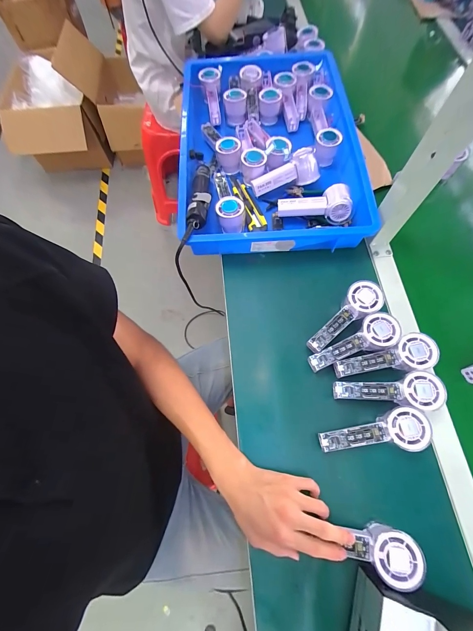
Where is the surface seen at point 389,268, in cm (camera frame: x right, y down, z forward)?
(31.0, -9.5, 55.9)

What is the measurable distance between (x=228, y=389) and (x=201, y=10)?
1.07 m

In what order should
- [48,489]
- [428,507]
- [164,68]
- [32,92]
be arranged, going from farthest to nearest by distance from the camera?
[32,92] > [164,68] > [428,507] > [48,489]

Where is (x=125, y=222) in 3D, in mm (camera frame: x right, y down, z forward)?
(-747, -625, 1866)

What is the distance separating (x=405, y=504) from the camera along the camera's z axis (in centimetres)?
41.5

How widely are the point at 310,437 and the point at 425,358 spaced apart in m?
0.22

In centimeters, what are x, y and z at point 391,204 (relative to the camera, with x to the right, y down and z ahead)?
(27.4, -19.6, 49.0)

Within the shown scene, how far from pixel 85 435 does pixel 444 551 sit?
1.650ft

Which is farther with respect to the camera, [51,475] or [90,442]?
[90,442]

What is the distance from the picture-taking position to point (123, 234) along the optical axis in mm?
1872

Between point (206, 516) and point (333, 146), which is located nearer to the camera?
point (206, 516)

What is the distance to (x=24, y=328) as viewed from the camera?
23.1 cm

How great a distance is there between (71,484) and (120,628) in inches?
45.12

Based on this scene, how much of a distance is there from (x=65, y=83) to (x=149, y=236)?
3.025 ft

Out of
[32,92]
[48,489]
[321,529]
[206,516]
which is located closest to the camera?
[48,489]

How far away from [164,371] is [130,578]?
358 mm

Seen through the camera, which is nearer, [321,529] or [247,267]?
[321,529]

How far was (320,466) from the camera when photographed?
16.65 inches

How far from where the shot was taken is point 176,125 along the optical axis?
1.17 m

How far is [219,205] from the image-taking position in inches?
21.56

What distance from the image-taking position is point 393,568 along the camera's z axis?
33.2 centimetres

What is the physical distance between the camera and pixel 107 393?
31.0 centimetres

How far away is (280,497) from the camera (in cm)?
36.4
